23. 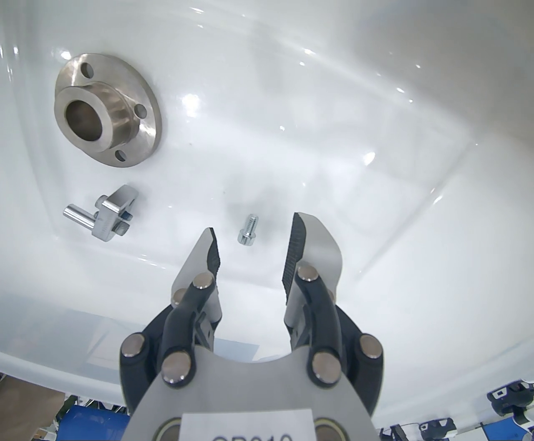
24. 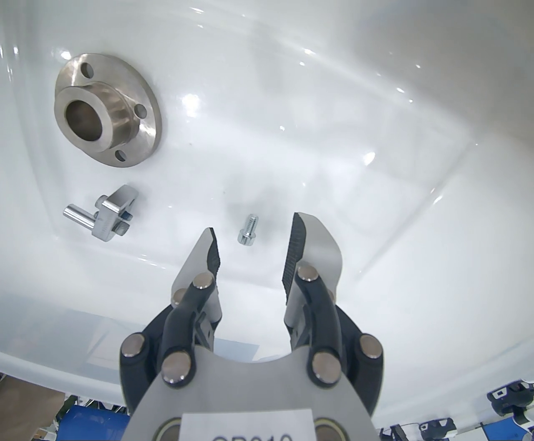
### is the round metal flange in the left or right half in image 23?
left

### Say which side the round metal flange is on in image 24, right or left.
left

